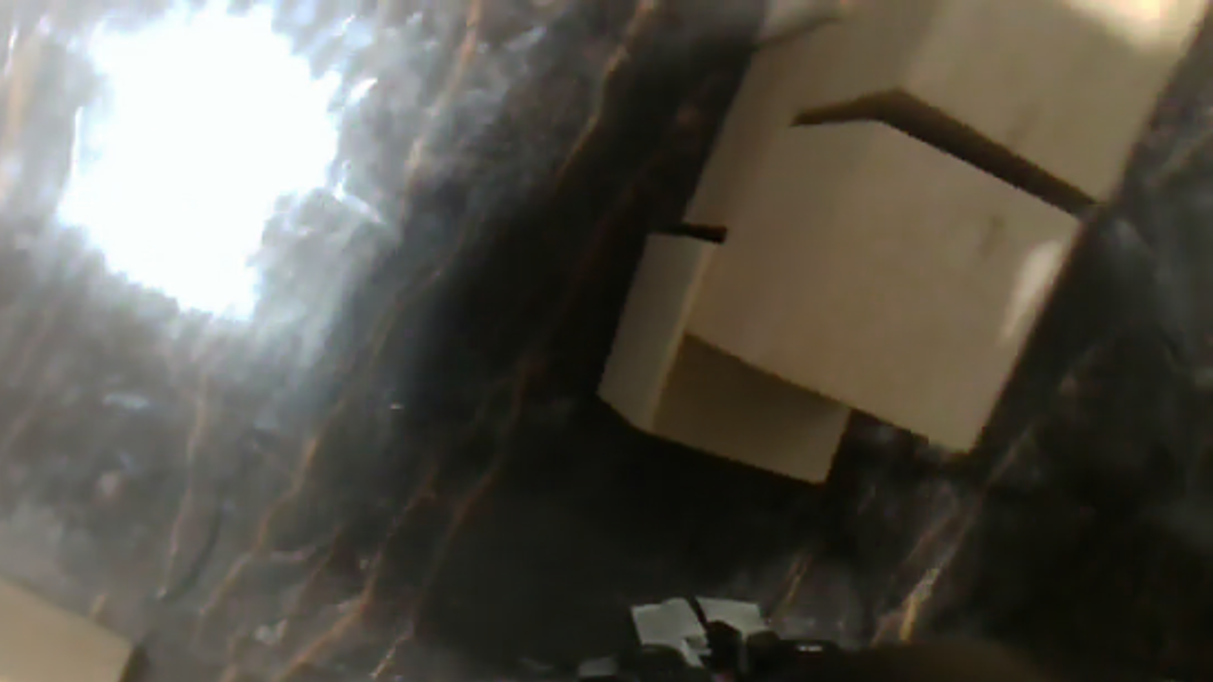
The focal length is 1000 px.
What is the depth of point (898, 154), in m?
0.187
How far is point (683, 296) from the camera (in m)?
0.240
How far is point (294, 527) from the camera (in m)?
0.282
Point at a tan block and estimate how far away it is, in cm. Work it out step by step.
Location: (874, 298)
Endpoints: (743, 207), (1022, 344)
Size in pixels = √((1022 - 743)² + (344 - 207)²) = 311 px
Actual size ≈ 6.5 cm
Distance from the camera = focal length × actual size / size in pixels = 1000 × 6.5 / 311 = 20.9 cm
